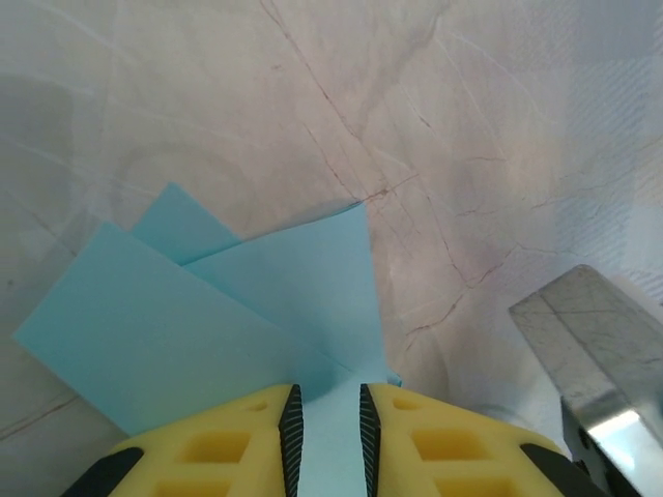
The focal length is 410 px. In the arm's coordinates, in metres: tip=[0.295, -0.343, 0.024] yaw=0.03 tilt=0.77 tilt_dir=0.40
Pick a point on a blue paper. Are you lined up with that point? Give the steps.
Blue paper: at (141, 337)
Spot straight below the gripper: (311, 392)
Offset right in the image ~ -0.037 m
Offset up in the image ~ 0.025 m
Image right, in the arm's axes = (cos(yaw), sin(yaw)) = (cos(0.03), sin(0.03)) = (1.000, 0.030)
Image up, in the arm's axes = (-sin(yaw), cos(yaw)) = (-0.030, 1.000)
Move = offset right * image right + offset up * image up = -0.037 * (1.000, 0.030) + 0.025 * (-0.030, 1.000) = (-0.038, 0.024) m
New position = tip + move = (0.295, -0.343) + (-0.038, 0.024) = (0.257, -0.319) m
Length of the move = sqrt((-0.038)**2 + 0.024**2) = 0.045 m
Lined up (within 0.02 m)? 0.045 >= 0.02, so no
